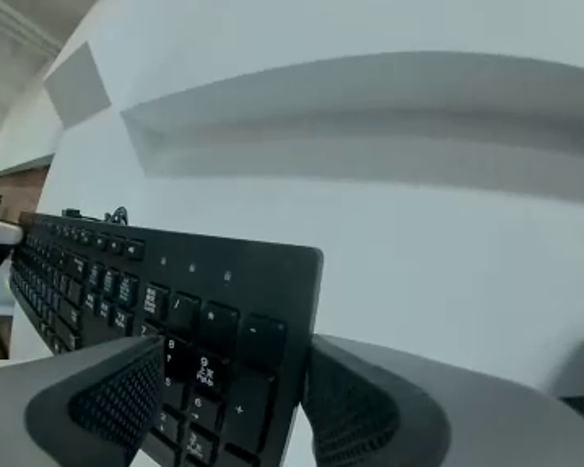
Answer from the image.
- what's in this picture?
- a close-up view of two gripper fingers at the end of a black keyboard with a number pad, over a white surface.
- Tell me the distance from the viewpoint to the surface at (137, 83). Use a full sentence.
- The camera's distance to the surface at (137, 83) comes out to 53.9 centimetres.
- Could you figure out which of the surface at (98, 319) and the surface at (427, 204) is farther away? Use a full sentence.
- Of the two, the surface at (98, 319) and the surface at (427, 204), the farther is the surface at (427, 204).
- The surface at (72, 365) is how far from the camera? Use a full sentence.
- The range from the camera to the surface at (72, 365) is 5.5 centimetres.
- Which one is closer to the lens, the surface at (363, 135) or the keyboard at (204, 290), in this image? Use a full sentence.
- Depth-wise, of the surface at (363, 135) and the keyboard at (204, 290), the nearer is the keyboard at (204, 290).
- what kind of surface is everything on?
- it's a plain white surface.
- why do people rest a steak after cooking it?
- so it keeps its juices
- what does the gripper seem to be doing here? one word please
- grasping
